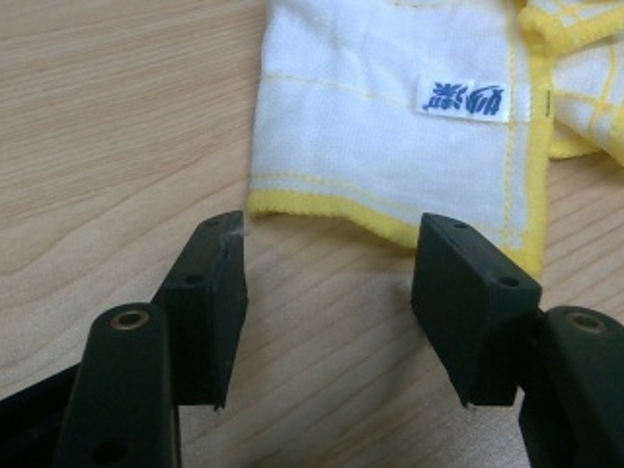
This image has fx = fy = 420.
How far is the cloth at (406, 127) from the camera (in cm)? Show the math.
Physical size ~ 8.7 cm
Opposite edges: (256, 115), (549, 140)
Size in pixels = sqrt((549 - 256)**2 + (140 - 115)**2) = 294 px
Depth = focal length * physical size / size in pixels = 420 * 8.7 / 294 = 12.4 cm
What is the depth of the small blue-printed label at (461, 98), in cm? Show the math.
Physical size ~ 2.6 cm
Opposite edges: (418, 95), (506, 103)
Size in pixels = sqrt((506 - 418)**2 + (103 - 95)**2) = 88 px
Depth = focal length * physical size / size in pixels = 420 * 2.6 / 88 = 12.4 cm
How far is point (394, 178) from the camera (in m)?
0.118
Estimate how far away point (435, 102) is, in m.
0.128
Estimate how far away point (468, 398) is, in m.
0.074
